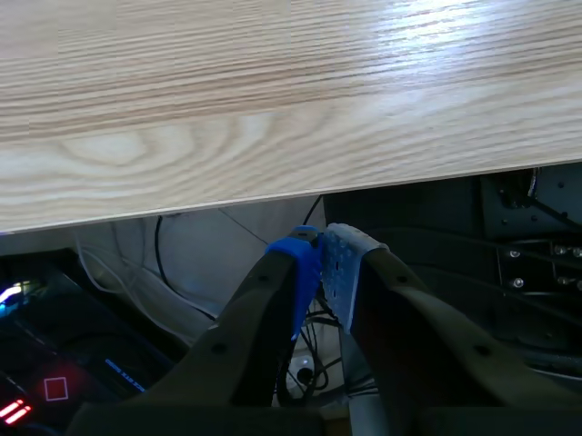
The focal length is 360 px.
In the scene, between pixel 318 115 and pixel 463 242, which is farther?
pixel 463 242

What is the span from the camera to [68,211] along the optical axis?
0.486ft

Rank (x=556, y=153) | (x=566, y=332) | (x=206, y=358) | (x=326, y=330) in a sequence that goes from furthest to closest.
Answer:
(x=326, y=330), (x=566, y=332), (x=556, y=153), (x=206, y=358)

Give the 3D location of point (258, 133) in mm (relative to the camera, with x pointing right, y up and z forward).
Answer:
(-14, 37, 145)

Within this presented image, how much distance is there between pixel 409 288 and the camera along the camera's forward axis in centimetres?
8.5

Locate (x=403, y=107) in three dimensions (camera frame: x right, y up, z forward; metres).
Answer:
(0.044, 0.047, 0.143)

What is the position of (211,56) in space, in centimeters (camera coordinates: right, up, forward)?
(-3.4, 6.9, 14.5)

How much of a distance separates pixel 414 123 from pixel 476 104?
26 mm

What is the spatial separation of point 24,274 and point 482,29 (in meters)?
0.948

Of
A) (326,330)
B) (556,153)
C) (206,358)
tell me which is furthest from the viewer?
(326,330)

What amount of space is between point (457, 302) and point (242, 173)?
1.037 ft

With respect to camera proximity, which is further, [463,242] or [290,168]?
[463,242]

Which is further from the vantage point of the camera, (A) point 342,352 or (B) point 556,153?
(A) point 342,352

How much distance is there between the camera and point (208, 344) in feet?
0.223

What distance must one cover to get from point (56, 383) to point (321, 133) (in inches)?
30.02

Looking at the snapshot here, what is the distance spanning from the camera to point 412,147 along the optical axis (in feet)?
0.469

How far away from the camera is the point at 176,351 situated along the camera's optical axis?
847 mm

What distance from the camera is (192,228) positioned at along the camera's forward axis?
2.918 ft

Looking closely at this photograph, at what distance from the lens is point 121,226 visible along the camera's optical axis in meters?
0.897

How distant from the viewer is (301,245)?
0.358 ft

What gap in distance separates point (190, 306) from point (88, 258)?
28.6 centimetres

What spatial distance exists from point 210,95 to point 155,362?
2.629ft

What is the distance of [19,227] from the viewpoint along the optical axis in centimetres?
14.9
